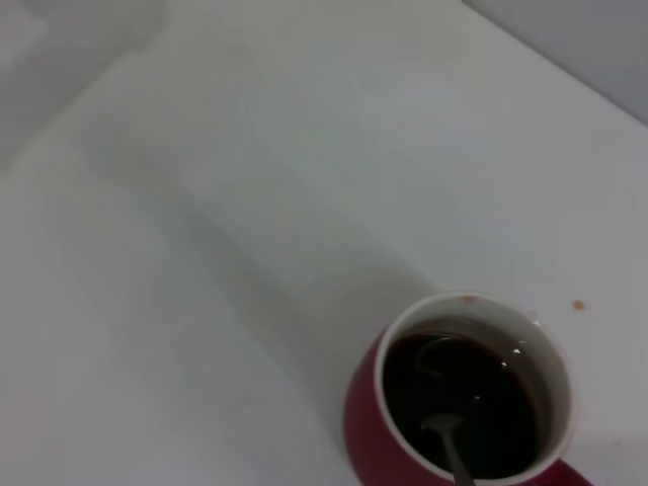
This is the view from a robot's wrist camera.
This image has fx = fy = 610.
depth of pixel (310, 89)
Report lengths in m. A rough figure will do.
0.43 metres

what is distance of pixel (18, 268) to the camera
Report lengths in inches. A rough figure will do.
14 inches

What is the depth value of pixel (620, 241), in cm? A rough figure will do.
38 centimetres

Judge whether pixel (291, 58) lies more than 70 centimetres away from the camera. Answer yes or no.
no

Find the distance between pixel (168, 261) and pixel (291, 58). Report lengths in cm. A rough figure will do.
18 centimetres

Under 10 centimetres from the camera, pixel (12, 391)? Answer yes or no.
no

